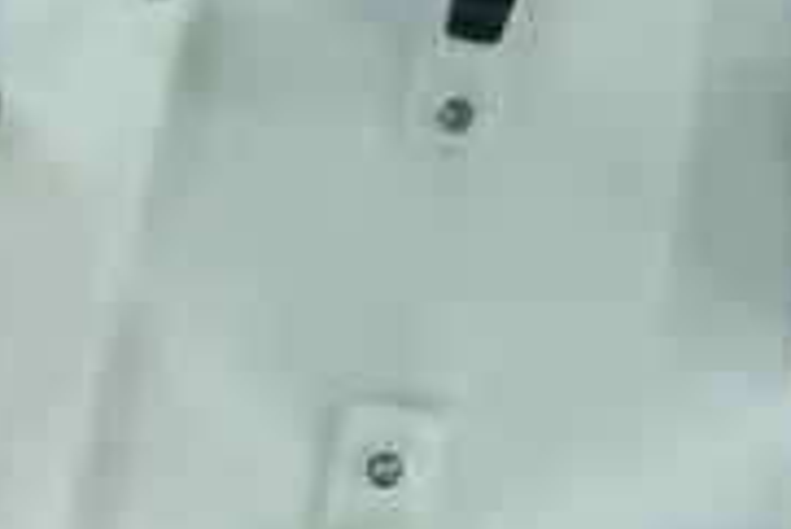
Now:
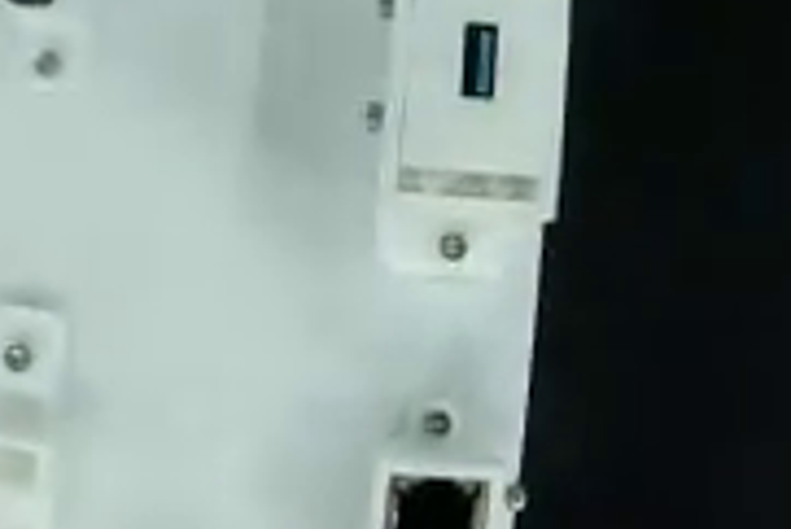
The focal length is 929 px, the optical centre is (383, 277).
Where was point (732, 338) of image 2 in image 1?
out of view
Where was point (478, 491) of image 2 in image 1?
out of view
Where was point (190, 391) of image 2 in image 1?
[582, 518]
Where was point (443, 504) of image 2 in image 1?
out of view
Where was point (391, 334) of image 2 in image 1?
out of view
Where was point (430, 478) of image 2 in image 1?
out of view
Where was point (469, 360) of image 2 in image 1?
out of view
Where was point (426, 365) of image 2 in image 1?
out of view
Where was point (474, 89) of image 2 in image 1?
out of view
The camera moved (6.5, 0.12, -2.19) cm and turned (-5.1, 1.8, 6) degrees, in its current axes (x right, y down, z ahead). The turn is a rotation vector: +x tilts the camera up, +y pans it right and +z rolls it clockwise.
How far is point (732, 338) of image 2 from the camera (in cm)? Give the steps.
Same point in image 1: out of view, so can't triangulate
Depth by eye ≈ 17.6 cm
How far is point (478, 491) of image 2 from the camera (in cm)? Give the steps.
Same point in image 1: out of view, so can't triangulate
Depth by eye ≈ 15.2 cm
